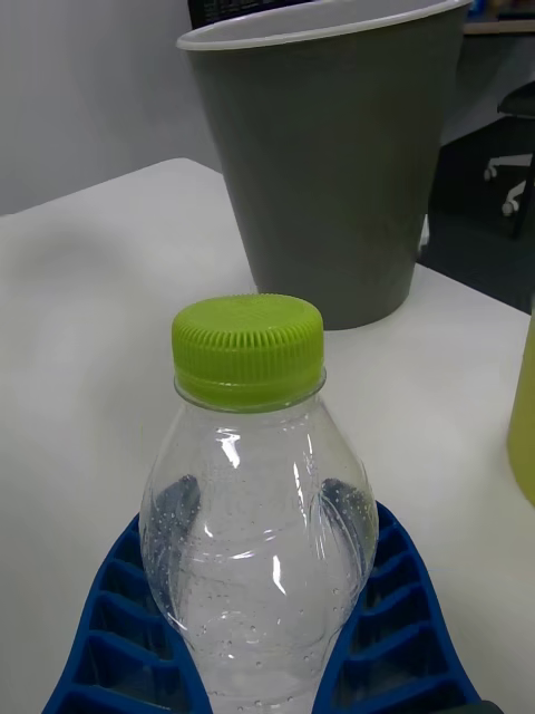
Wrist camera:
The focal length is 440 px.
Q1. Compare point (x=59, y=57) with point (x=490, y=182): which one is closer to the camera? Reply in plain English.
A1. Of point (x=59, y=57) and point (x=490, y=182), the one in front from the camera's view is point (x=59, y=57).

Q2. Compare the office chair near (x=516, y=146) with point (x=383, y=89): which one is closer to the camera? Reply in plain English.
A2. Of the office chair near (x=516, y=146) and point (x=383, y=89), the one in front from the camera's view is point (x=383, y=89).

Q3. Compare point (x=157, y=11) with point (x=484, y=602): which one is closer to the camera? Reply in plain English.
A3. Of point (x=157, y=11) and point (x=484, y=602), the one in front from the camera's view is point (x=484, y=602).

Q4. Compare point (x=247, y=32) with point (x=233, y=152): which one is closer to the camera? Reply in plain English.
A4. Of point (x=247, y=32) and point (x=233, y=152), the one in front from the camera's view is point (x=233, y=152).

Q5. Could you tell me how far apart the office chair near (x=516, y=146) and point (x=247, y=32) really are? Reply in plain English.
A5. The distance separating the office chair near (x=516, y=146) and point (x=247, y=32) is roughly 110.6 in.

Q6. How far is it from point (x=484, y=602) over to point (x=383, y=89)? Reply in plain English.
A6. Measured in 3D, the distance from point (x=484, y=602) to point (x=383, y=89) is 11.6 in.

